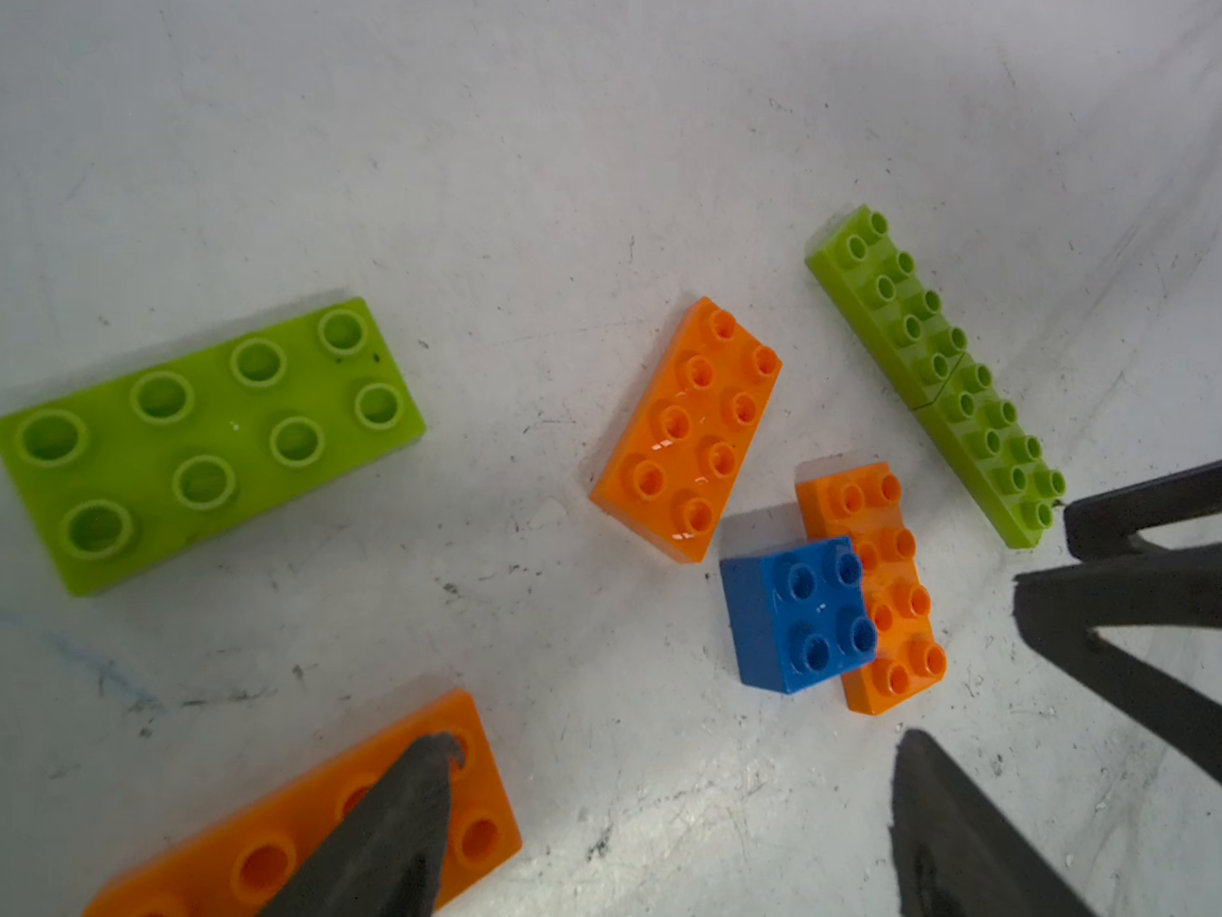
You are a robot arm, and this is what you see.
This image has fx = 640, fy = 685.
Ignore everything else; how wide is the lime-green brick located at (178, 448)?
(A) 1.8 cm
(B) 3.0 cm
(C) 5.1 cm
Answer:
(B)
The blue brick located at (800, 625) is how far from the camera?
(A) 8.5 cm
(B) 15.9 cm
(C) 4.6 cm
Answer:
(B)
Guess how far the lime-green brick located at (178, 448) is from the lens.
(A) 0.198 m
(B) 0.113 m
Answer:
(B)
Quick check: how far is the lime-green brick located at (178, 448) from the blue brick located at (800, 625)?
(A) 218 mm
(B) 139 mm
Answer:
(B)
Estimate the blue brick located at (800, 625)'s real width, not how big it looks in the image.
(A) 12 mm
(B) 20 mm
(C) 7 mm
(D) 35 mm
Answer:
(D)
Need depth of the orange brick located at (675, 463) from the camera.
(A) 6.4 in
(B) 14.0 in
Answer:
(A)
